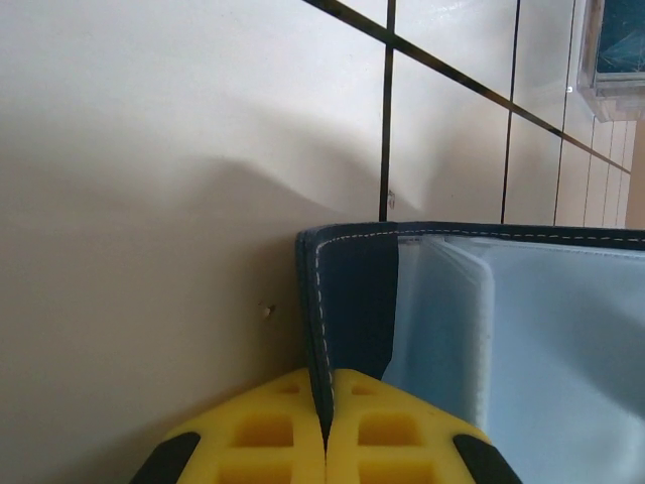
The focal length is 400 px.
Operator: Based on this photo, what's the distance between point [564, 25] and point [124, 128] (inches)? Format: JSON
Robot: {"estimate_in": 10.7}
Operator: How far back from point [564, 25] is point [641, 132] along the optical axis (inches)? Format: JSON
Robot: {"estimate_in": 12.7}
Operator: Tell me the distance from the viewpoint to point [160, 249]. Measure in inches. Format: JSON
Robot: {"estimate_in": 2.7}
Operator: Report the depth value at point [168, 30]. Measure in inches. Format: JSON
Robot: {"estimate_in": 2.5}
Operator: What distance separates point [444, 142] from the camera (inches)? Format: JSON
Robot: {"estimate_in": 5.4}
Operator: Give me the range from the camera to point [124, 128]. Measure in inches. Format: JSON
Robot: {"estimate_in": 2.4}
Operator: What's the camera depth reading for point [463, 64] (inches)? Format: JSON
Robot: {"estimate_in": 5.6}
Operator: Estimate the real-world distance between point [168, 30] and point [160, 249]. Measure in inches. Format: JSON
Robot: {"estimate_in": 1.4}
